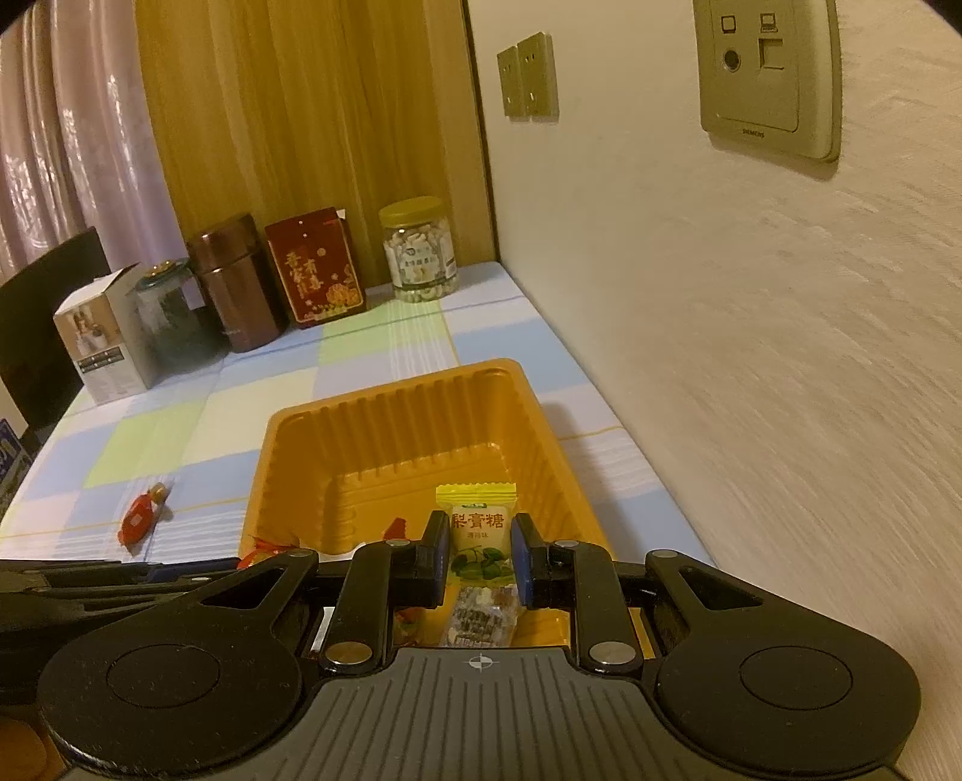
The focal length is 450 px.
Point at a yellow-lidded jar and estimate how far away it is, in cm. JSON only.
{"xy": [419, 248], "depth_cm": 58.9}
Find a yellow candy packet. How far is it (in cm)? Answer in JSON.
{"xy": [479, 508], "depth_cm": 14.3}
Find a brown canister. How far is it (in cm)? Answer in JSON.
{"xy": [228, 259], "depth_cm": 53.8}
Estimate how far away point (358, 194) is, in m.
0.62
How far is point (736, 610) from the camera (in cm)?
6.2
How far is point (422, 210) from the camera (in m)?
0.57
